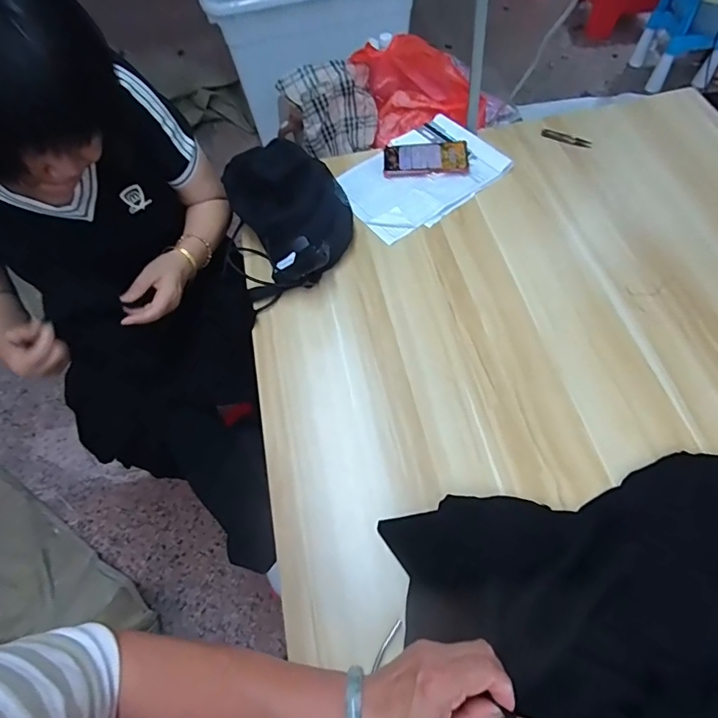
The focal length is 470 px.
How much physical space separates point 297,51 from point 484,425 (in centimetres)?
163.8

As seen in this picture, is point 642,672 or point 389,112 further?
point 389,112

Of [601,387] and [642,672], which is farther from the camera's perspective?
[601,387]

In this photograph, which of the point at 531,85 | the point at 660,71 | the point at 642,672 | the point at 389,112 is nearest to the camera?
the point at 642,672

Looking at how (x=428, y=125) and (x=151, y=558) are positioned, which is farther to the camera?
(x=151, y=558)

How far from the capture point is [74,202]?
70.0 cm

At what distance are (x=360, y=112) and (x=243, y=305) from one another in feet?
1.727

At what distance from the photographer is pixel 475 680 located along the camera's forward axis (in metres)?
0.332

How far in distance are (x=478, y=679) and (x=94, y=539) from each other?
54.14 inches

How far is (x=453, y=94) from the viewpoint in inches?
41.39

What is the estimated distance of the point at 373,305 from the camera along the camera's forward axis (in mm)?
793

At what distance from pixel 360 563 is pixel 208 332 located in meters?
0.476

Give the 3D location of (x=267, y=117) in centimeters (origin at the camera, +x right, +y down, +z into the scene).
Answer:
(-35.8, -94.8, 182.3)

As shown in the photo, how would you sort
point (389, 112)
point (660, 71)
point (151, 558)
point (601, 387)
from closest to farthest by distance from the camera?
point (601, 387)
point (389, 112)
point (151, 558)
point (660, 71)

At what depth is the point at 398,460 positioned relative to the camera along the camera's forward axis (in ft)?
2.167

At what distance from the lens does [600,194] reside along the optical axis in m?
0.883

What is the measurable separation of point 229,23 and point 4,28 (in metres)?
1.354

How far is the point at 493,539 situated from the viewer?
1.719ft

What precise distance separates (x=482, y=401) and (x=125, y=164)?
0.640m

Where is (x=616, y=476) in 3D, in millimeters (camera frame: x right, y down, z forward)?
(341, 156, 616)

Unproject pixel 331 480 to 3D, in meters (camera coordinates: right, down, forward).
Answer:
(-0.039, 0.171, 0.654)

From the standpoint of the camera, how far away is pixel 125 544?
1.350 m

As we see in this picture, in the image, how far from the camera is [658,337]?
723mm
